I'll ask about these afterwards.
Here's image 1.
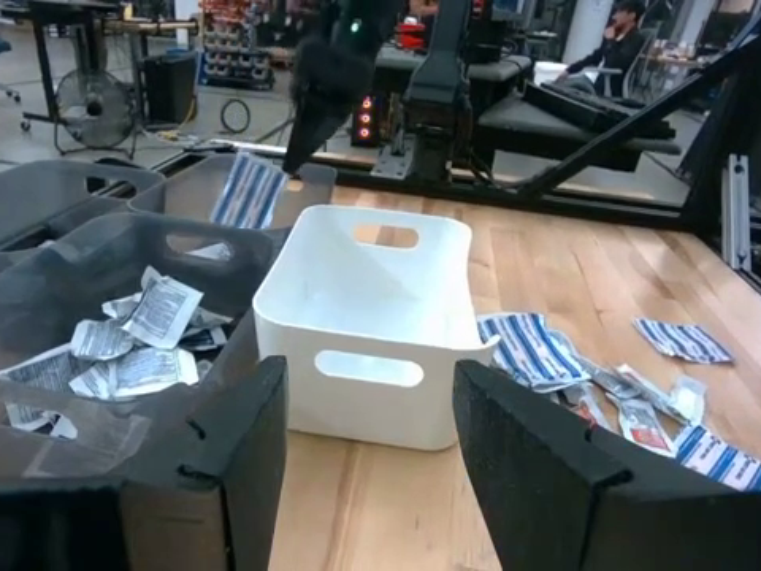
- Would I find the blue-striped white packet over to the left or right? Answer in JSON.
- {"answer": "right"}
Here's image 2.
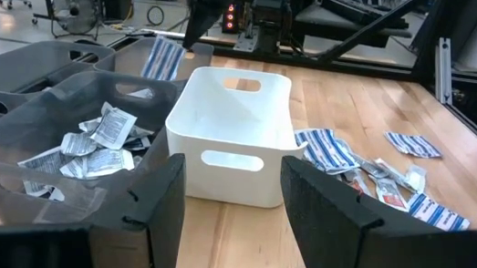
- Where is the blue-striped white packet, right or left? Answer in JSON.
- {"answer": "right"}
